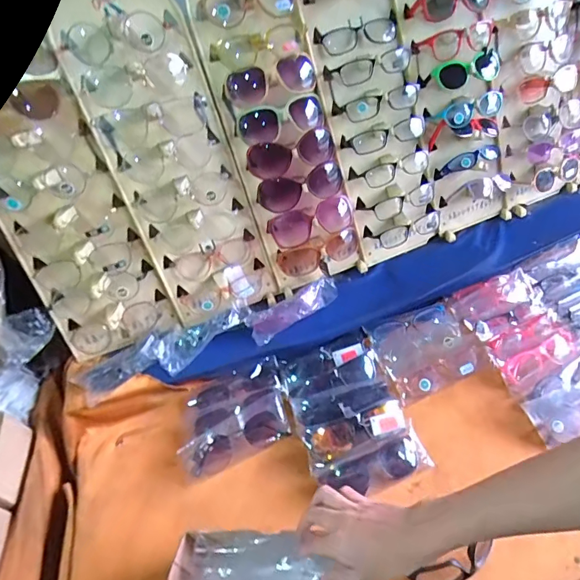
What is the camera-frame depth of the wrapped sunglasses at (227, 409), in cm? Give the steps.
Edge pixels: (178, 452), (283, 399)
Physical size across the line of sight ≈ 17.8 cm
Size in the image = sqrt((283 - 178)^2 + (452 - 399)^2) = 118 px
Focal length ≈ 420 px
Distance from the camera = focal length * physical size / size in the image = 420 * 17.8 / 118 = 63.4 cm
